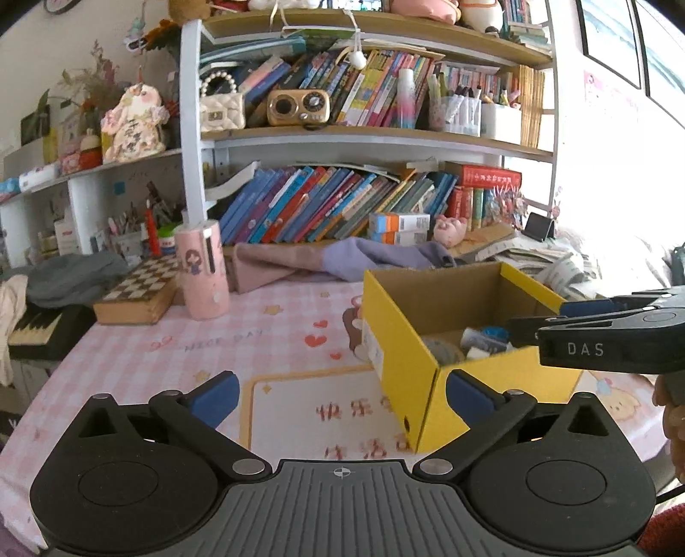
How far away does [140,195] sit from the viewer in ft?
2.77

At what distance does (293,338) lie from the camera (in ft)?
1.59

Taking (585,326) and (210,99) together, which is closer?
(585,326)

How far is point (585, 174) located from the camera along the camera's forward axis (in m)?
1.02

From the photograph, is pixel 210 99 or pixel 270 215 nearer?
pixel 210 99

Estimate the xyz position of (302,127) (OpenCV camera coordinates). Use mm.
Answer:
(-89, -358, 606)

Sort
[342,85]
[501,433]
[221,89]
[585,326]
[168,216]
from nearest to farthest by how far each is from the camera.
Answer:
[501,433] → [585,326] → [221,89] → [342,85] → [168,216]

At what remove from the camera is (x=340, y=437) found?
31.7cm

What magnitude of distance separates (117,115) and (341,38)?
529mm

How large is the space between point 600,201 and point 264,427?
1.58 m

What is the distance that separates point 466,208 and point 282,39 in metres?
0.64

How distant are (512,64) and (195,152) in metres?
0.88

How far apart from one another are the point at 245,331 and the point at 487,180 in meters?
0.75

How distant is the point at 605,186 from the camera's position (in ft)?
3.43

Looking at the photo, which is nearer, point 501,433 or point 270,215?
point 501,433

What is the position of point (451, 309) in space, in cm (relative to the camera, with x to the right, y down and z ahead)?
(16.7, 2.1, 47.9)

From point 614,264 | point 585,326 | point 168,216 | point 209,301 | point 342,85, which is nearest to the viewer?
point 585,326

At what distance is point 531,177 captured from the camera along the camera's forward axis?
2.951 feet

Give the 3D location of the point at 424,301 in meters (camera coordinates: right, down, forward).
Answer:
(0.117, 0.008, 0.462)

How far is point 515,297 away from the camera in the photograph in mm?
445

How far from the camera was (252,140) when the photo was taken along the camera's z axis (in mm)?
706

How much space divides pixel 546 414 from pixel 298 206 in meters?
0.74

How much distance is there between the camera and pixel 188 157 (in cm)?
58.6
